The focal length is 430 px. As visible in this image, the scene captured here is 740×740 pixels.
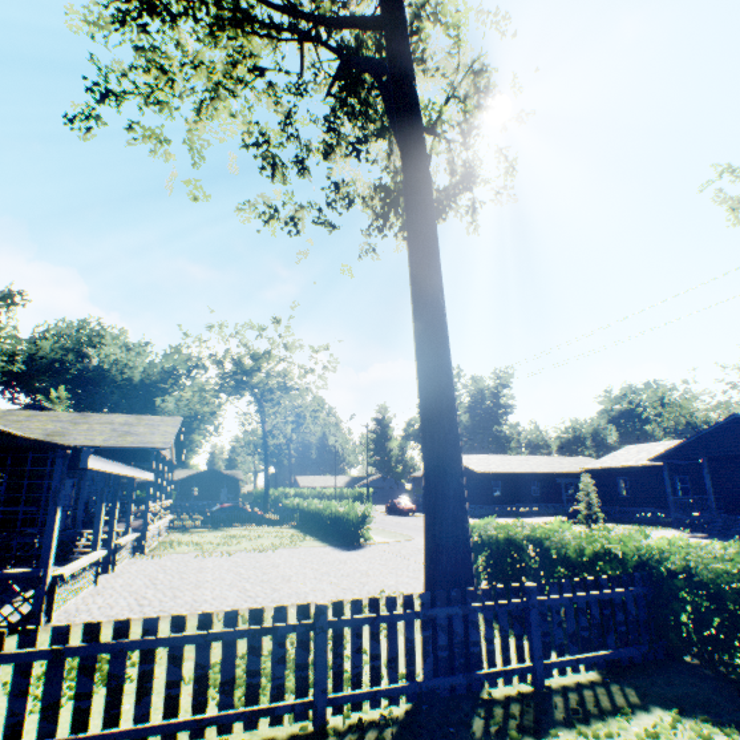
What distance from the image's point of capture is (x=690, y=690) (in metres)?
5.52

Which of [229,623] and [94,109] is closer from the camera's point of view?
[229,623]

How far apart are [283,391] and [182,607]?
38.7m

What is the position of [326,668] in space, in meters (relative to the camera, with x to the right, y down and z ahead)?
(-0.51, 3.46, 4.72)

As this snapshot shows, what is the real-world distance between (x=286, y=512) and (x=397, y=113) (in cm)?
2853

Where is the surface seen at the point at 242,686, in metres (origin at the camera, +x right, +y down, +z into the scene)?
(-1.73, 4.29, 5.50)

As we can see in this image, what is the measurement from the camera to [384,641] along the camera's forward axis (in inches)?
288

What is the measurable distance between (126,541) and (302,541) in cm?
914

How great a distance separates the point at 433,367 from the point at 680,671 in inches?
225

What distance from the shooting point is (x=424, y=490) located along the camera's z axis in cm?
654

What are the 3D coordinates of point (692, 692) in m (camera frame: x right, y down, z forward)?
(4.21, 4.23, 5.45)

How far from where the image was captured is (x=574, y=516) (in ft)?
113

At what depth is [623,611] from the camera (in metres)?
6.98

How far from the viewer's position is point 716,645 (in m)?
5.57

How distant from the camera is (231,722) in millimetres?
4324

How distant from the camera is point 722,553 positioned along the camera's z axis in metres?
5.85

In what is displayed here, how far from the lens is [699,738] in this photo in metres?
4.44

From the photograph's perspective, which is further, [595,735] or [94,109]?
[94,109]

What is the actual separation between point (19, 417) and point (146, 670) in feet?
70.2

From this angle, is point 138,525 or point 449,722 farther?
point 138,525

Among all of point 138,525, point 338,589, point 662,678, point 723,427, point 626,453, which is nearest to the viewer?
point 662,678

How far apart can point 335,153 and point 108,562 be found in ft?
47.2

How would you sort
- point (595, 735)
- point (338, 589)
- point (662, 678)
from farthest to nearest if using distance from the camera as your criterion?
1. point (338, 589)
2. point (662, 678)
3. point (595, 735)
